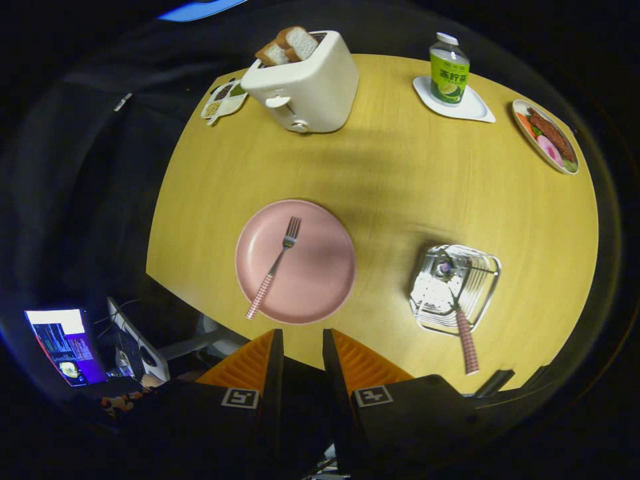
Locate a checked-handled fork with one point.
(274, 267)
Could you tell me how far apart point (193, 319) and point (309, 193) really are?
The Euclidean distance from point (193, 319) to point (309, 193) measures 124 centimeters.
